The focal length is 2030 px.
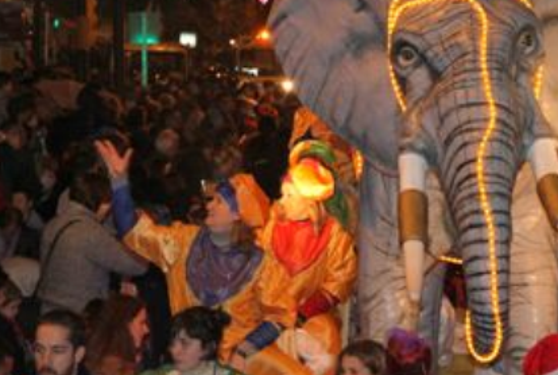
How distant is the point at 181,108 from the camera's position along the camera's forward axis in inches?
941

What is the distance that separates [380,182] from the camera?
10.1 m

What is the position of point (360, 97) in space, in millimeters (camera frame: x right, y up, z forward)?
(408, 449, 10156)

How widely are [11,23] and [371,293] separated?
2068 cm

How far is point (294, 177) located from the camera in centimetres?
1077

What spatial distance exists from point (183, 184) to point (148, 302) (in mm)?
3824

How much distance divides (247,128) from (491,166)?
16734mm

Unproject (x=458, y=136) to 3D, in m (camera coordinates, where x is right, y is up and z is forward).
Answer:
(0.82, 0.23, 9.20)

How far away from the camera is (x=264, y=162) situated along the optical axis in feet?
60.3

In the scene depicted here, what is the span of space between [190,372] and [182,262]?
3.01 meters

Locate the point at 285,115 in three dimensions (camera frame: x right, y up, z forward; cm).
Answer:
(7, 84, 2378)

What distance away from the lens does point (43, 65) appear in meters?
38.2

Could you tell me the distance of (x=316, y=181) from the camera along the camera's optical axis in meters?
10.9

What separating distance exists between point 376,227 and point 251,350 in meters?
0.88

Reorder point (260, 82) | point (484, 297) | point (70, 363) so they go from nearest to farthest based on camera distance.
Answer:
point (70, 363) → point (484, 297) → point (260, 82)

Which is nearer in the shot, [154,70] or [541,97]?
[541,97]

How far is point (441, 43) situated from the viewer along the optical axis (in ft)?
31.3

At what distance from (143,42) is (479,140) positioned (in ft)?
86.2

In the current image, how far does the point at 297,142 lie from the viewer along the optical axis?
12834mm

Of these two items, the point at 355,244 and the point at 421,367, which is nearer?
the point at 421,367

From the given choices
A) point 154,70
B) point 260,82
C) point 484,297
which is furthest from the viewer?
point 154,70

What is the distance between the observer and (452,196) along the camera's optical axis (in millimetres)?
9195

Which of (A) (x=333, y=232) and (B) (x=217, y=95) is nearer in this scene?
(A) (x=333, y=232)
